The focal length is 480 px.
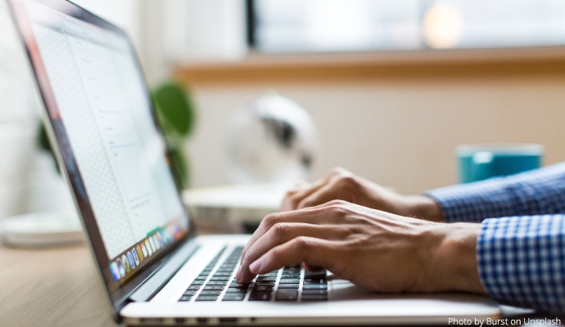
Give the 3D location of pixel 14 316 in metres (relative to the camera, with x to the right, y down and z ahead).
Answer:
(-0.24, 0.14, 0.43)

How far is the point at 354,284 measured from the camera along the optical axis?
0.42 metres

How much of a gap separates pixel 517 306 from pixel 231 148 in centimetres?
85

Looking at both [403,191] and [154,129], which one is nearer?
[154,129]

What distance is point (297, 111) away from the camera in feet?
3.93

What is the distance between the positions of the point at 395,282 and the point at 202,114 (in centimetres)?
124

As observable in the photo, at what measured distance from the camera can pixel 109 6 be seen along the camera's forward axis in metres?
1.32

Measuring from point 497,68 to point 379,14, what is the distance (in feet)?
1.54

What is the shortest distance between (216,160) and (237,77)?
282mm

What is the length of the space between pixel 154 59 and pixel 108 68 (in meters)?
1.07

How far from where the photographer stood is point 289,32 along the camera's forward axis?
1734 mm

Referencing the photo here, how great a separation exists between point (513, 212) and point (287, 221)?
0.44 meters

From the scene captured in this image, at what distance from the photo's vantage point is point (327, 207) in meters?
0.48

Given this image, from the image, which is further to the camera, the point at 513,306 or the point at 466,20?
the point at 466,20

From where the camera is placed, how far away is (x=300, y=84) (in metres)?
1.53

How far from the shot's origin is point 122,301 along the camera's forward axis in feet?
1.25

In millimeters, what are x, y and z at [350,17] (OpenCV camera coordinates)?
(243, -519, 1687)

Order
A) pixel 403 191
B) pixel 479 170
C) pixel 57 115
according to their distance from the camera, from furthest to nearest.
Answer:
pixel 403 191 > pixel 479 170 > pixel 57 115

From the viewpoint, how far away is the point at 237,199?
36.5 inches

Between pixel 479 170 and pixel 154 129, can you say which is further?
pixel 479 170

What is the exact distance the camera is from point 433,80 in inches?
57.6

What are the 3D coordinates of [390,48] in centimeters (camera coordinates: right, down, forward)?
(36, -38, 158)

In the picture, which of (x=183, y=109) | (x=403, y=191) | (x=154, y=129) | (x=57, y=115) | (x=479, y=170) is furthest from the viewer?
(x=403, y=191)
